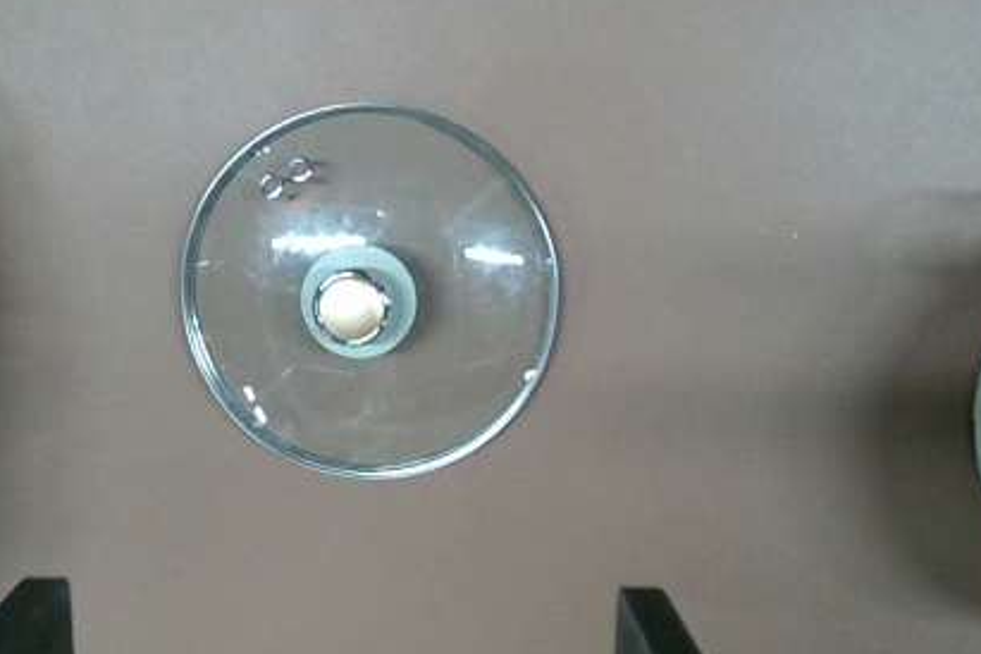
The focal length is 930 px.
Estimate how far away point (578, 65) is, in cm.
56.3
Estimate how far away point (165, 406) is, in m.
0.618
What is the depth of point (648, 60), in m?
0.559
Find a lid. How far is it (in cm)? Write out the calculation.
Position in the image: (373, 278)
Opposite edges: (182, 290), (557, 290)
Span in the image = 557 − 182 = 375 px
Real span ≈ 24.0 cm
Depth = focal length × real span ÷ span in the image = 930 × 24.0 ÷ 375 = 59.5 cm
